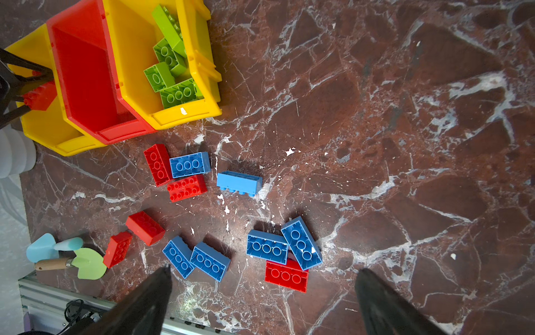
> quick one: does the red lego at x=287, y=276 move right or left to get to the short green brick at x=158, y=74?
Left
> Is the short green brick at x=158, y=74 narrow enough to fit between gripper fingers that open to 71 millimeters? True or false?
True
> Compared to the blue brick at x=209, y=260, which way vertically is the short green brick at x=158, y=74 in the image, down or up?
Up
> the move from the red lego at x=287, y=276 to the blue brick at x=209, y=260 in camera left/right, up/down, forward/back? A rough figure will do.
127 millimeters left, 7 millimeters up, 35 millimeters forward
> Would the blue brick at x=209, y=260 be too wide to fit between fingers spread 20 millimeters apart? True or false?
True
